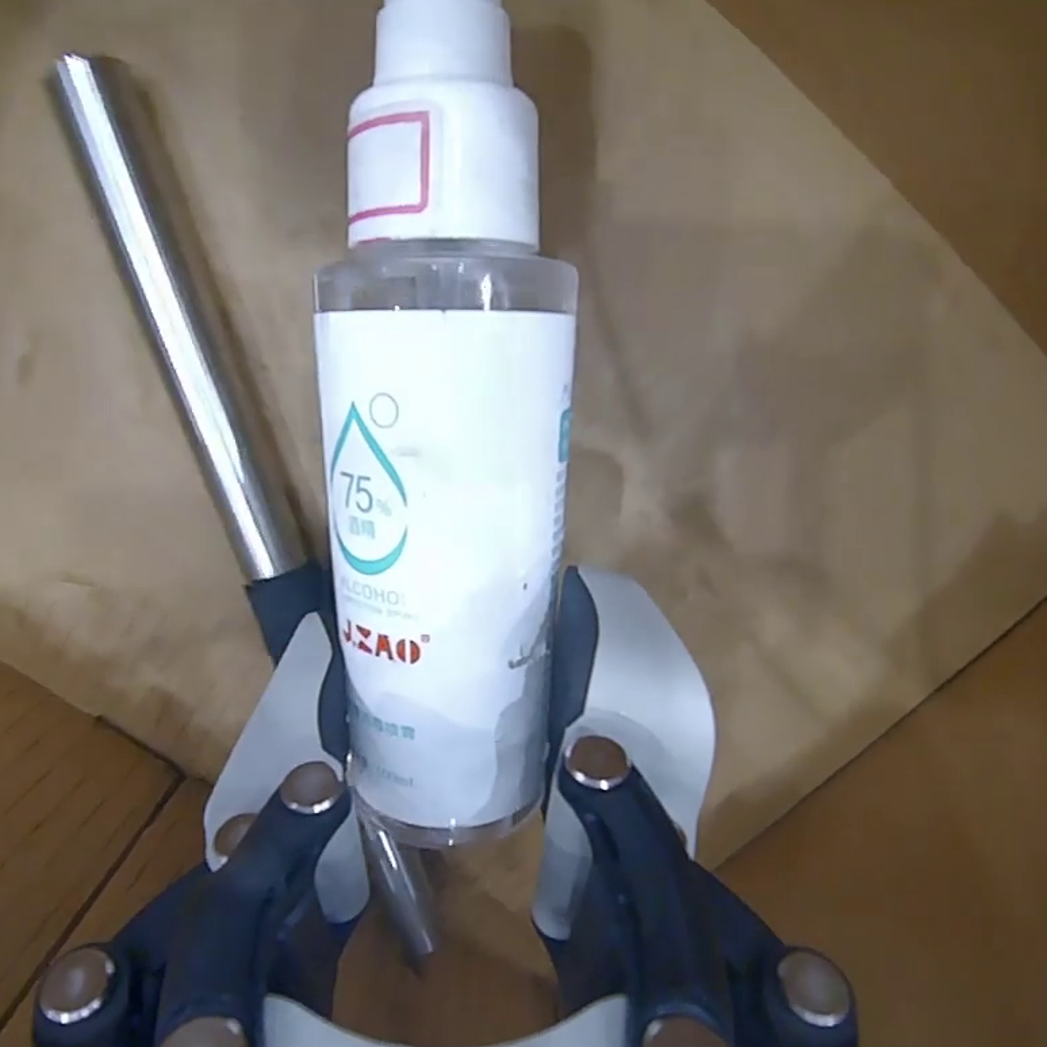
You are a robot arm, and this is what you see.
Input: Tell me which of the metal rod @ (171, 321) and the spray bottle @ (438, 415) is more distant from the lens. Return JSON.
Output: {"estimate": "metal rod"}
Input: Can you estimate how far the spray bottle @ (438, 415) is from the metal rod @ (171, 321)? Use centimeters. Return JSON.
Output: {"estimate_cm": 8.3}
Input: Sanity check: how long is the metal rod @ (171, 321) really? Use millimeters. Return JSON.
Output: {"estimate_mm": 110}
